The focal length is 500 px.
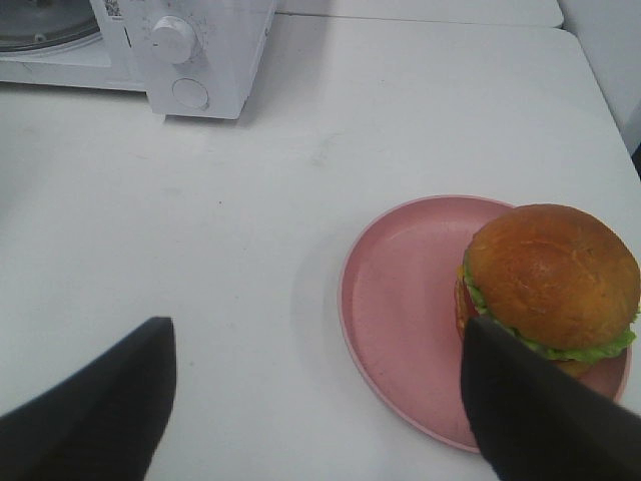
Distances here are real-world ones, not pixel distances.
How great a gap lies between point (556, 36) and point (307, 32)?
327 millimetres

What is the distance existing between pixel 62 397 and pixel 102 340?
1.071 feet

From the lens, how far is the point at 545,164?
50.5 cm

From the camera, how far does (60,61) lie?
1.648 ft

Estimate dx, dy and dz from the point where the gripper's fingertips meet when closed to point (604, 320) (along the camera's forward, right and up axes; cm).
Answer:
(15.7, 15.6, -2.3)

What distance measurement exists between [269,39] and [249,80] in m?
0.135

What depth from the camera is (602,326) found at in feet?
0.914

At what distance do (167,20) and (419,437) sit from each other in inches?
15.14

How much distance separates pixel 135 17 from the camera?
1.449ft

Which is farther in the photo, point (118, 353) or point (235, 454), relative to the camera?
point (235, 454)

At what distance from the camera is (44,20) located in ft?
1.866

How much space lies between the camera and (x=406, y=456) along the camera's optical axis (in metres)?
0.326

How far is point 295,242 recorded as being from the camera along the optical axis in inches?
17.26

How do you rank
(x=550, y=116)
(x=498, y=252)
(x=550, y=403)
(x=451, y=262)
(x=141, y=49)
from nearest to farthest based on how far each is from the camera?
1. (x=550, y=403)
2. (x=498, y=252)
3. (x=451, y=262)
4. (x=141, y=49)
5. (x=550, y=116)

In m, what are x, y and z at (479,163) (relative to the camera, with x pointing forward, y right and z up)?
(0.505, 0.159, 0.058)

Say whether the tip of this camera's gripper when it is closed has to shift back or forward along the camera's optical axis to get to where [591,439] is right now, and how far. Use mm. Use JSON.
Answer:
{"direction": "back", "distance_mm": 49}

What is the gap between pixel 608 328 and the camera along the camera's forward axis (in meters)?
0.280

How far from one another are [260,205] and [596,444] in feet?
1.341

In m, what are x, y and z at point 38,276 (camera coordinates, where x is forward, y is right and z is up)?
(0.414, -0.231, -0.045)

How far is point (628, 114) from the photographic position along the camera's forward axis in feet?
1.761

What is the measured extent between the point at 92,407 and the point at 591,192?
1.647 ft

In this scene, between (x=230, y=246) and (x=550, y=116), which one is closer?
(x=230, y=246)

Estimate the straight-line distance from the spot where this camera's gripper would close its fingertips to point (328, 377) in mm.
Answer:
252

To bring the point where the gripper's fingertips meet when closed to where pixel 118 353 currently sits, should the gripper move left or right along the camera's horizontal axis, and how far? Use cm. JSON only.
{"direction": "left", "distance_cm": 3.8}

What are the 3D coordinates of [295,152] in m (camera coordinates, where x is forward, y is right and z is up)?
(0.513, -0.025, 0.071)

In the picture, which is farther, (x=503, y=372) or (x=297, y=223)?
(x=297, y=223)

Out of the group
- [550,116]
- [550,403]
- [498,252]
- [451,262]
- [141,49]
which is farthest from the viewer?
[550,116]
